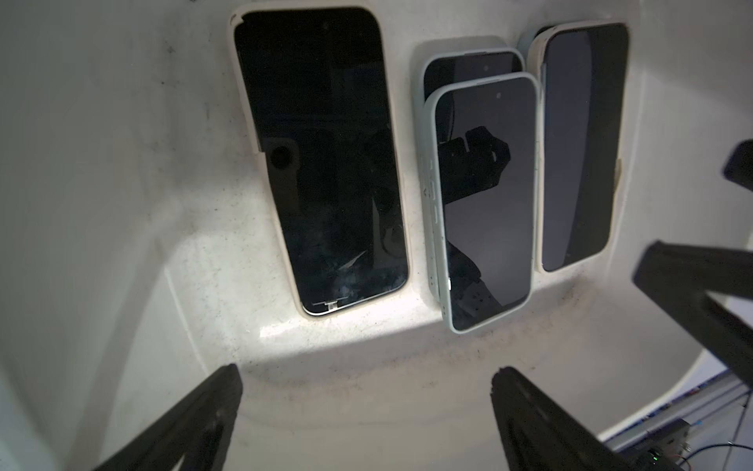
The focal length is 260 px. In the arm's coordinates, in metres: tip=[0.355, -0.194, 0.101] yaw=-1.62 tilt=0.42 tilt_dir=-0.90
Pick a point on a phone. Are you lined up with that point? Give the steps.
Phone: pixel (310, 54)
Where the gripper would land: (334, 297)
Error right in the picture ≈ -0.009 m
Error up in the picture ≈ 0.122 m
Picture right, in the arm's axes = (cos(yaw), sin(yaw)) = (cos(-1.62), sin(-1.62)) = (-0.049, -0.999)
Picture up, in the arm's axes = (-sin(yaw), cos(yaw)) = (0.999, -0.049)
Move = error right · picture right + error up · picture up = -0.009 · (-0.049, -0.999) + 0.122 · (0.999, -0.049) = (0.122, 0.003) m
Target = tip + move = (0.355, -0.194) + (0.122, 0.003) = (0.477, -0.191) m
Length of the move = √(0.122² + 0.003²) = 0.122 m
Lined up (within 0.02 m)? 0.122 ≥ 0.02, so no
